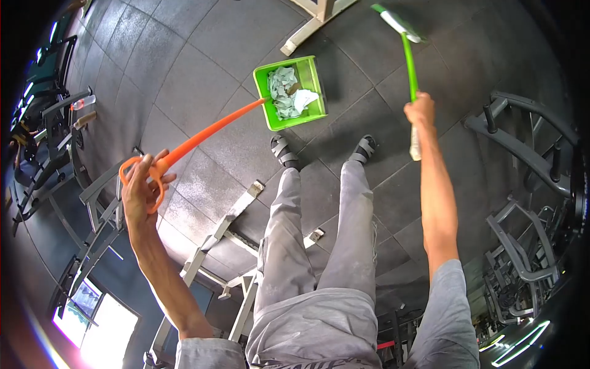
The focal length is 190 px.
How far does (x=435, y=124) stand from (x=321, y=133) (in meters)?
0.703

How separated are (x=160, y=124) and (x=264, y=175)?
2.775ft

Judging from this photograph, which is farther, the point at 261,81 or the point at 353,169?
the point at 353,169

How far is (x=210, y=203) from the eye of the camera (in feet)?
4.502

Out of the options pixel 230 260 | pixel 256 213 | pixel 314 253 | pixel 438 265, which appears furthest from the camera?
pixel 230 260

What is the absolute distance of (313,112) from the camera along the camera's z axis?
2.886ft

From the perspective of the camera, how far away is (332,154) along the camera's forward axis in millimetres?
1068

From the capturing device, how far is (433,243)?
0.269 meters

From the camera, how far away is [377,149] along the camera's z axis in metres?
0.985

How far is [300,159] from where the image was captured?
1080mm

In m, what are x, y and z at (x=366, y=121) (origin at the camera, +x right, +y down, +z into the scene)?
(0.381, -0.356, 0.929)

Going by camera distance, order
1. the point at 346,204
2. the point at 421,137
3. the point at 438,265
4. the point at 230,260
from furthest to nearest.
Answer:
the point at 230,260
the point at 346,204
the point at 421,137
the point at 438,265

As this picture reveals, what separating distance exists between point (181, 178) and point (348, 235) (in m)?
1.282

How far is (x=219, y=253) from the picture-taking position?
5.498 ft

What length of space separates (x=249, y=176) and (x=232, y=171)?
0.118 metres

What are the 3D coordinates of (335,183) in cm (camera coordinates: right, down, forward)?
(25.0, -3.2, 115.5)

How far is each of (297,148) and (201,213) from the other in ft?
3.306

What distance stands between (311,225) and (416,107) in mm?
1113

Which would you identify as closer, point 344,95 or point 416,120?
point 416,120

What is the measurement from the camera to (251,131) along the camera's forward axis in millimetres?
1038

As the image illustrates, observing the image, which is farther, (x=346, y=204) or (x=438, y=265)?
(x=346, y=204)

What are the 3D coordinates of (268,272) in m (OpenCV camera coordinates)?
(-0.080, 0.246, 0.516)

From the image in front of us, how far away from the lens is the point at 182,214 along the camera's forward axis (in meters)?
1.512
